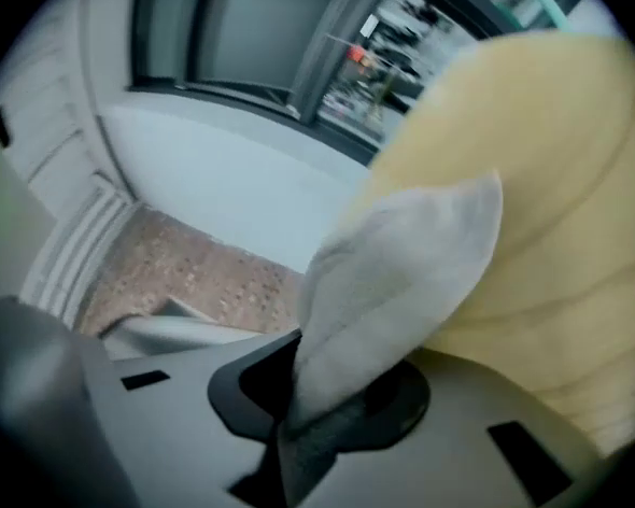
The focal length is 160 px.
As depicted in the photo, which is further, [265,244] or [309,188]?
[265,244]

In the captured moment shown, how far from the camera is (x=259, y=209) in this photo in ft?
3.047

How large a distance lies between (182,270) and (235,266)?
469 mm

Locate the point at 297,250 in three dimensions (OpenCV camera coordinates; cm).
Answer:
(-14.8, -2.7, 119.8)

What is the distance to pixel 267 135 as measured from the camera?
585 millimetres

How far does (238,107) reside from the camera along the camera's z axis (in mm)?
598

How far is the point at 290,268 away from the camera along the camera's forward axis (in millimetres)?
1526

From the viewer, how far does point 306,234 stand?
100.6cm

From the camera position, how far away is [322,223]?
87.9 cm

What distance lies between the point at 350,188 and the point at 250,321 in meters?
1.269

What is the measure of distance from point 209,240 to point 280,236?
0.776 metres

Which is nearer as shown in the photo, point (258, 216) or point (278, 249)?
point (258, 216)

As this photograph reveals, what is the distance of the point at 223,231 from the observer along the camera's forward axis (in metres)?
1.307

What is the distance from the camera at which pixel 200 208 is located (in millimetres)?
1109

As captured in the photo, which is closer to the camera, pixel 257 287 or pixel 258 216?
pixel 258 216

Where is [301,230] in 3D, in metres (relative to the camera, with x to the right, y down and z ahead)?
(-0.096, -0.142, 0.988)

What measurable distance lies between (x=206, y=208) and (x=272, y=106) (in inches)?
34.54

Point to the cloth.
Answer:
(397,283)
